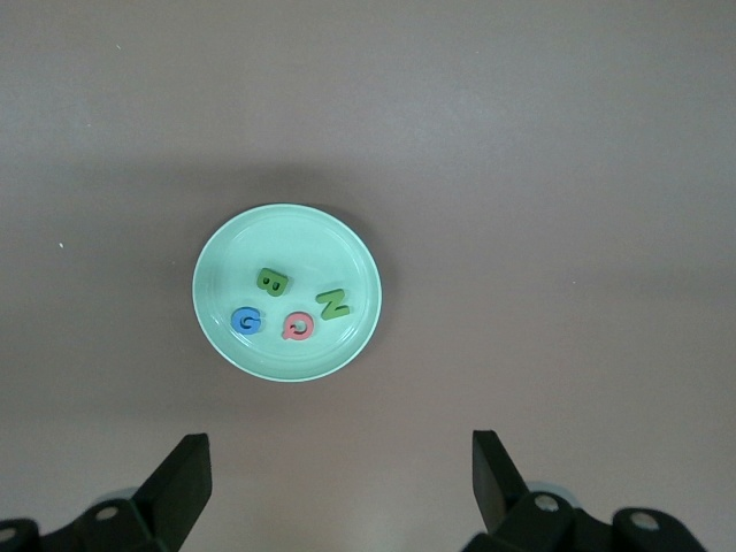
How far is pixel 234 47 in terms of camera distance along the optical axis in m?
0.424

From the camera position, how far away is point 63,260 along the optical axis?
1.559 ft

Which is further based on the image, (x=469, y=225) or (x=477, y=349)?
(x=477, y=349)

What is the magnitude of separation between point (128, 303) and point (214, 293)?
3.96 inches

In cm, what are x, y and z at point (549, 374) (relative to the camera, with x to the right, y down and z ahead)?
(21.4, 11.6, 53.1)

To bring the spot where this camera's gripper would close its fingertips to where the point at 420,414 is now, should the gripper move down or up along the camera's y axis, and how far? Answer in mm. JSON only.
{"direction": "down", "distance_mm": 107}

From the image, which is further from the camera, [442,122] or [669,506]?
[669,506]

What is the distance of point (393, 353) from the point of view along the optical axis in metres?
0.518

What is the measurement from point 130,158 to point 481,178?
0.360 m

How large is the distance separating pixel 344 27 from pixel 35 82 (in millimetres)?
304

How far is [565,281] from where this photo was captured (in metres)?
0.499

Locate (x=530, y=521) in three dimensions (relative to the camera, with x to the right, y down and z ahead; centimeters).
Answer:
(3.5, 5.4, 9.7)

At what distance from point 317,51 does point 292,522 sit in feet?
1.855

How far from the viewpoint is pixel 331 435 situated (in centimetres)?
54.6

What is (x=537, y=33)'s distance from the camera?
1.403ft

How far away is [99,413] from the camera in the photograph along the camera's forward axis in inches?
20.82

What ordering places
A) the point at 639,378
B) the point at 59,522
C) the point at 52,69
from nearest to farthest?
the point at 52,69, the point at 639,378, the point at 59,522

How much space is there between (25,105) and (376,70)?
1.132ft

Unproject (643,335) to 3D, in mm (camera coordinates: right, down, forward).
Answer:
(321, 68, 520)

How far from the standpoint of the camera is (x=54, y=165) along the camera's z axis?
1.470ft

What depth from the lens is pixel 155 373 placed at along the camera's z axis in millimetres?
516

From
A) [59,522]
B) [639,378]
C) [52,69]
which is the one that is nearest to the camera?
[52,69]

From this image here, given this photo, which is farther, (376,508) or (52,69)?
(376,508)

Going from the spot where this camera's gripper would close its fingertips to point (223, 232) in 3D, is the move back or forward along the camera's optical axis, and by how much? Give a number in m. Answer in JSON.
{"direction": "forward", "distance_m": 0.288}

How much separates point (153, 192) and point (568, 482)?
0.611 meters

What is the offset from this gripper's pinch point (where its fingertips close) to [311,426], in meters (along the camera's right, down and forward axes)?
(-0.062, 0.121, 0.378)

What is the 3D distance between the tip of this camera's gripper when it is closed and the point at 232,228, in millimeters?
336
